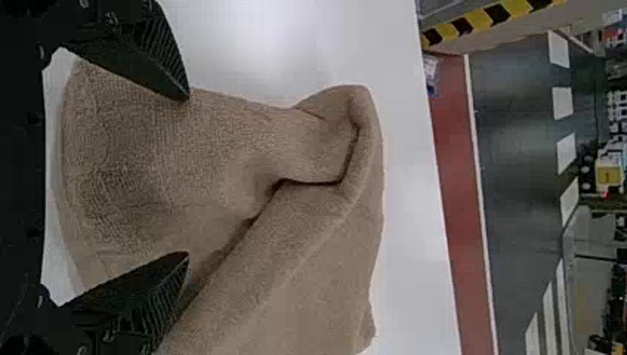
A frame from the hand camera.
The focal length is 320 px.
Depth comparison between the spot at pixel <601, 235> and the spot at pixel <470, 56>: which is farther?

the spot at pixel <601, 235>

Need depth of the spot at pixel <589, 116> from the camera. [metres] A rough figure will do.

8.3 m

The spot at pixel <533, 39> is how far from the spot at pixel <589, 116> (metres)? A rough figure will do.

5.6 m

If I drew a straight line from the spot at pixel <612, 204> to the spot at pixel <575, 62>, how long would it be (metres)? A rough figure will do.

3.2 m

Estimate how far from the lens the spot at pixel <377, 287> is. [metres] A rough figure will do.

0.4 m

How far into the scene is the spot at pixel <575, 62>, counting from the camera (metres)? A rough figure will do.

7.2 m

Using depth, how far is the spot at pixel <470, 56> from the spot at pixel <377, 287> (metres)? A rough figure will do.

3.0 m

